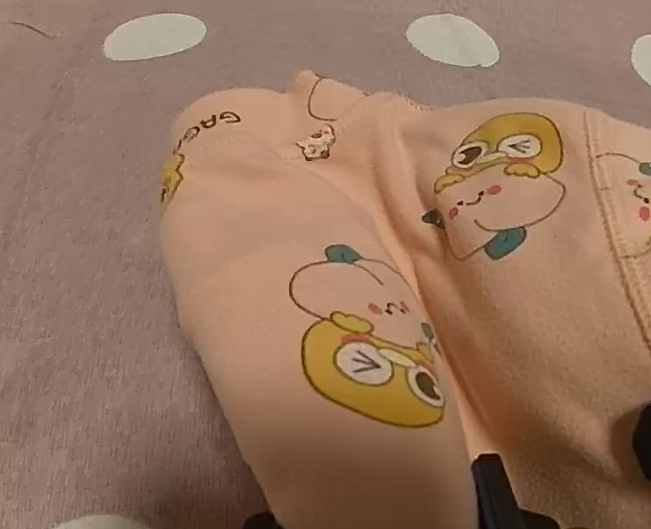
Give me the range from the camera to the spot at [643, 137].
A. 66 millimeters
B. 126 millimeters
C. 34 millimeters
B.
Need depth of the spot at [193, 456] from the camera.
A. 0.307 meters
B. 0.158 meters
B.
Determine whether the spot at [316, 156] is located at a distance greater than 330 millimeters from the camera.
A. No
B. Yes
A.
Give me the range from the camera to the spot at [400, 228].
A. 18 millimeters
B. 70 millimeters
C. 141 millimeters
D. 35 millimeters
C.
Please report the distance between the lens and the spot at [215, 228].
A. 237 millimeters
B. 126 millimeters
B.
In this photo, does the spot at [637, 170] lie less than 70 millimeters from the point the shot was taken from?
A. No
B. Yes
A.
